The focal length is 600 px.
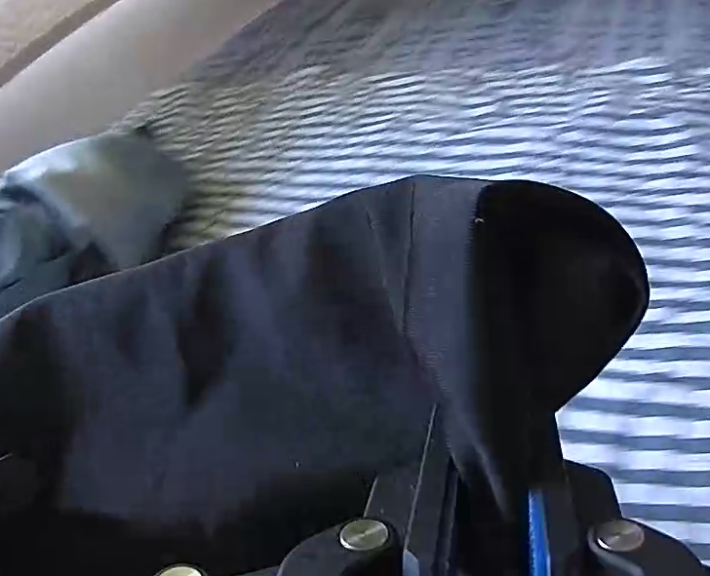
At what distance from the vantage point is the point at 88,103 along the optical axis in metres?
0.945

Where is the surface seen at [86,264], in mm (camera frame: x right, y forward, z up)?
(-284, 590, 21)

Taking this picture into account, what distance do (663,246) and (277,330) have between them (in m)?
0.366

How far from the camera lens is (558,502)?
3.25 inches

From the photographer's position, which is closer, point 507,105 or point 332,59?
point 507,105

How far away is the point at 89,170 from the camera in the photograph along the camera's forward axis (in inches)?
22.59

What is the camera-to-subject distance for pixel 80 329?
7.72 inches

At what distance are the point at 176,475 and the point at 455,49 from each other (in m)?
0.762

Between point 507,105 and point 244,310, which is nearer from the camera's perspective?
point 244,310

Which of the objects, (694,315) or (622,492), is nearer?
(622,492)

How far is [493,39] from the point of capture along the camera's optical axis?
0.798m

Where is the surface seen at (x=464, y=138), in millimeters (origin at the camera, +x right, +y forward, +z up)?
(113, 615, 157)

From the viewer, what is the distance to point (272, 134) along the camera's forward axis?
75.6 centimetres

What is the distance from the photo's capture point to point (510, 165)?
557 mm

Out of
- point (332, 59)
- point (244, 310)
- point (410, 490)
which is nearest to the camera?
point (410, 490)

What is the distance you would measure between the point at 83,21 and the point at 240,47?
0.333 metres

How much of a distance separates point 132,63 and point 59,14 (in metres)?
0.185

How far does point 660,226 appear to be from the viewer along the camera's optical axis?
44.2cm

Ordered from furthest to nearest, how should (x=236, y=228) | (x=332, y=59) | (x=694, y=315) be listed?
(x=332, y=59) → (x=236, y=228) → (x=694, y=315)

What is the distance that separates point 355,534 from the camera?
8.1 cm

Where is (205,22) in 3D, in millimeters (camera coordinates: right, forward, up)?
(-330, 1139, 532)

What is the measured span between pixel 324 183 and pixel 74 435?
473mm

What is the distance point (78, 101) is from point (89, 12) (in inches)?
6.08
